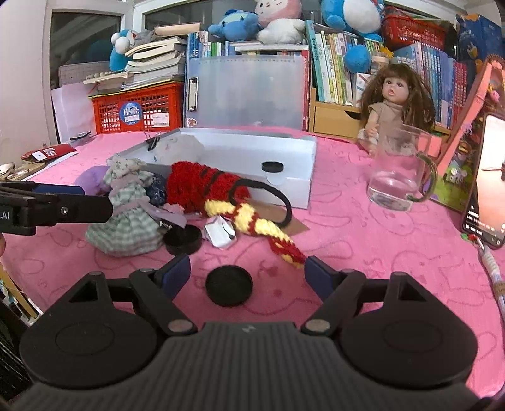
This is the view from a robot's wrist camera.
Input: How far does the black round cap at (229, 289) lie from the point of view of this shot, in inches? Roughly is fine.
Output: The black round cap at (229, 289) has a depth from the camera of 6 in.
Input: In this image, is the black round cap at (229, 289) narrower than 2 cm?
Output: no
